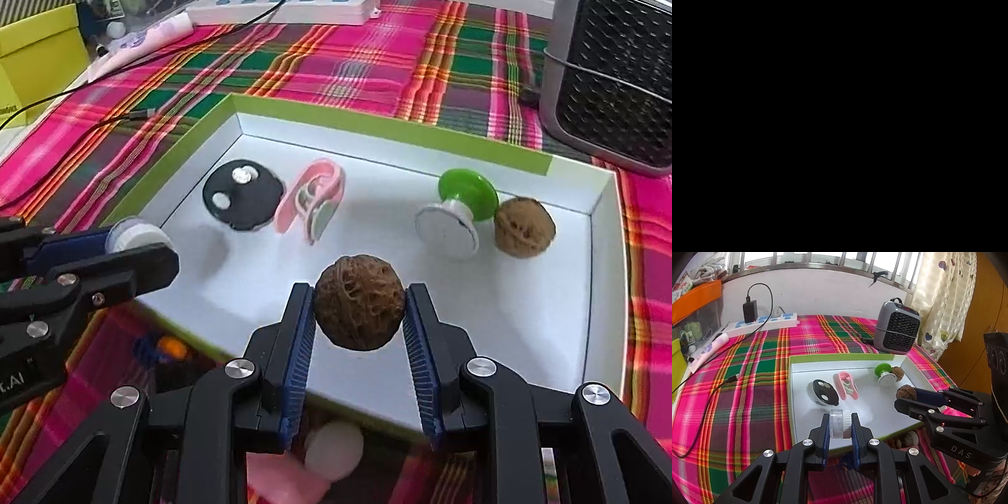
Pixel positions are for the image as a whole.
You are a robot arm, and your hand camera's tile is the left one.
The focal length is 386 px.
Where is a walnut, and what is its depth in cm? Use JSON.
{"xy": [359, 311], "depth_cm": 10.7}
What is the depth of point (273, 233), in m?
0.202
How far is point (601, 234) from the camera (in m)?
0.168
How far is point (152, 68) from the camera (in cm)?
37.0
